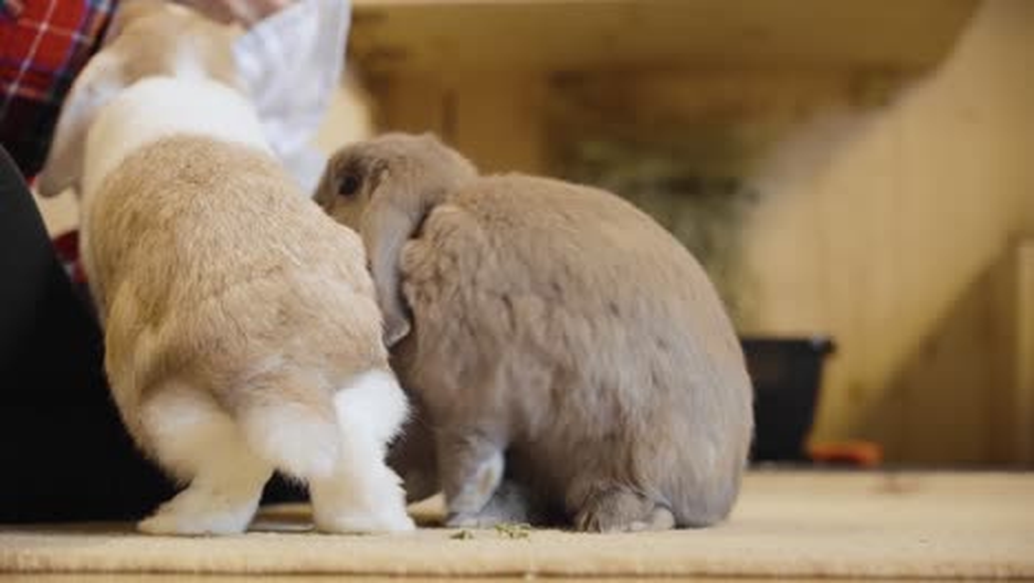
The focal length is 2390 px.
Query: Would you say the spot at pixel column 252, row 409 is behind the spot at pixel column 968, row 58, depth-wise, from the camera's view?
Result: no
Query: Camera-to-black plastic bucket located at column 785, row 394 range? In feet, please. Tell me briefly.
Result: About 8.9 ft from the camera.
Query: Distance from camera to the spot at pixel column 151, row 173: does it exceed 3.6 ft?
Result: yes
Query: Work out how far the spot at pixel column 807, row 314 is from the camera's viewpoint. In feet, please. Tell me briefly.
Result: It's 10.3 ft away.
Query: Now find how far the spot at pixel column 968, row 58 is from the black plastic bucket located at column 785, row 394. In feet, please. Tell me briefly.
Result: I'd say 2.1 ft.
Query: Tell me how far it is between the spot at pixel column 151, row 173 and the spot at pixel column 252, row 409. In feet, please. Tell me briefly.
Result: Roughly 0.6 ft in a straight line.
